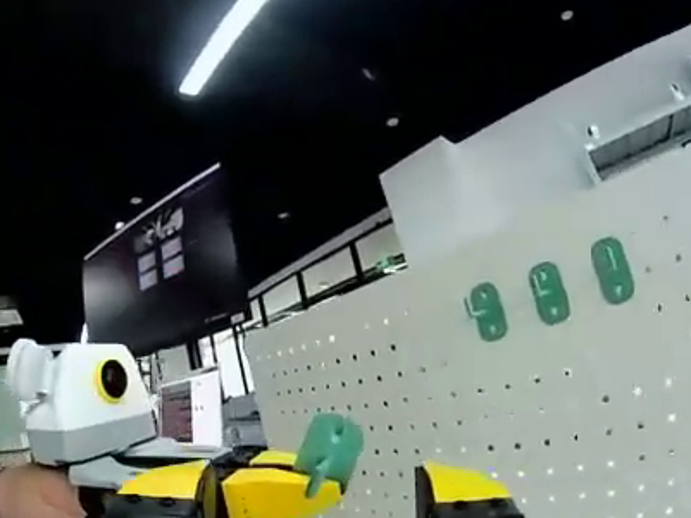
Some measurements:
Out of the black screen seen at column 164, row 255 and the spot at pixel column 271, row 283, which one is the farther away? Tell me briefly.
That's the spot at pixel column 271, row 283.

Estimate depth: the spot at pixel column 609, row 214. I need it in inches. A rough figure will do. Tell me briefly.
I'd say 8 inches.

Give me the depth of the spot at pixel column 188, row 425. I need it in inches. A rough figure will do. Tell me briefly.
Depth: 30 inches.

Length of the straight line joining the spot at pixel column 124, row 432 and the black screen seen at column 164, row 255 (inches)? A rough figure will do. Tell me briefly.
My estimate is 27 inches.

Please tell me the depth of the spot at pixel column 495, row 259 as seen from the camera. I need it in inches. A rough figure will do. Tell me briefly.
Its depth is about 10 inches.

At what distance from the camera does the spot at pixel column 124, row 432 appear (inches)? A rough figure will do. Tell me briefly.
It's about 6 inches away.

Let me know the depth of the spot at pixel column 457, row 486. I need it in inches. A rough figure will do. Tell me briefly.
It's 3 inches away.

